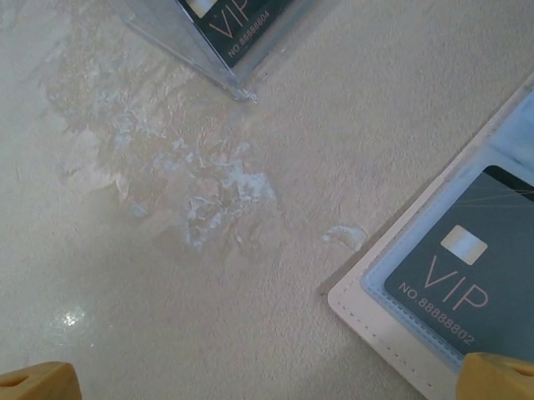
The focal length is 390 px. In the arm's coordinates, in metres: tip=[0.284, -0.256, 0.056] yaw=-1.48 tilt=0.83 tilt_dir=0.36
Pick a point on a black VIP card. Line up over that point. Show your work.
Black VIP card: at (489, 280)
Going straight down, the gripper lands at: (296, 373)
Error right in the picture ~ 0.063 m
Error up in the picture ~ 0.027 m
Picture right, in the arm's axes = (cos(yaw), sin(yaw)) = (cos(-1.48), sin(-1.48)) = (0.091, -0.996)
Picture up, in the arm's axes = (-sin(yaw), cos(yaw)) = (0.996, 0.091)
Move = error right * picture right + error up * picture up = 0.063 * (0.091, -0.996) + 0.027 * (0.996, 0.091) = (0.033, -0.060) m
Target = tip + move = (0.284, -0.256) + (0.033, -0.060) = (0.317, -0.316) m
Length of the move = sqrt(0.033**2 + (-0.060)**2) = 0.068 m
Lined up already (within 0.02 m)? 0.068 >= 0.02, so no
